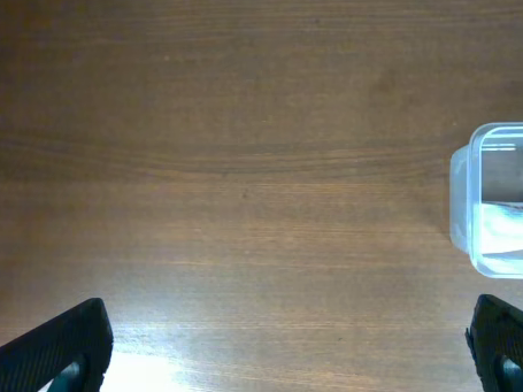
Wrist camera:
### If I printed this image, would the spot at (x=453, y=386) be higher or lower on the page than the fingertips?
Lower.

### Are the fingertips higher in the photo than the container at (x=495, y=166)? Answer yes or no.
No.

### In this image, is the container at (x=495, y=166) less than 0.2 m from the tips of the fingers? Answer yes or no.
No.

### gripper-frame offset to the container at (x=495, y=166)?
0.223 m to the right, 0.089 m down and 0.309 m forward.

